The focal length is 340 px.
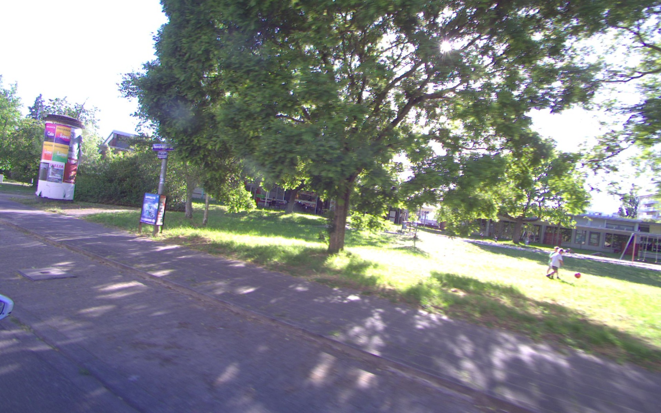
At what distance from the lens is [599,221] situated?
47.0 m

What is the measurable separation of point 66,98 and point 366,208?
1790 inches

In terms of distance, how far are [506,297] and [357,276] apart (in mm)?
3111

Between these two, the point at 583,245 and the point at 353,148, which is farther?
the point at 583,245

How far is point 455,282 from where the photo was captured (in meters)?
8.27

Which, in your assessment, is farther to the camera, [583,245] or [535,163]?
[583,245]

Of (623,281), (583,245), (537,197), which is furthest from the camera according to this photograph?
(583,245)

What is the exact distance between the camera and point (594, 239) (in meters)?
46.8

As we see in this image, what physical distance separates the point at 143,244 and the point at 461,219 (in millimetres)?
9563

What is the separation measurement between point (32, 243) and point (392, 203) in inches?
339

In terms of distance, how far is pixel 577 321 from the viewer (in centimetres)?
571

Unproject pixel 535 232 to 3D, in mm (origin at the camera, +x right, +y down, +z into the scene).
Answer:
(32972, 2661, 54904)

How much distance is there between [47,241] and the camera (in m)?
8.25

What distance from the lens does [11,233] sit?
894cm

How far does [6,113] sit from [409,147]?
7063cm

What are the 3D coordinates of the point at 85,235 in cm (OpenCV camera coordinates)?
(-677, 52, 934)

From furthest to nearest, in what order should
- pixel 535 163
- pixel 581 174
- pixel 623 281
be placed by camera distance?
pixel 623 281, pixel 535 163, pixel 581 174

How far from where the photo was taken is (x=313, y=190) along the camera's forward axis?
7.83 meters

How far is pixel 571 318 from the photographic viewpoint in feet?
19.2

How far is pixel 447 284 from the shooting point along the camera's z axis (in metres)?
7.83

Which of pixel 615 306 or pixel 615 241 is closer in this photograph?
pixel 615 306

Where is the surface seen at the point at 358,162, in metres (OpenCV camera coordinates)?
(0.43, -0.85, 5.59)

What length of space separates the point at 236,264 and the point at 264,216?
18422mm
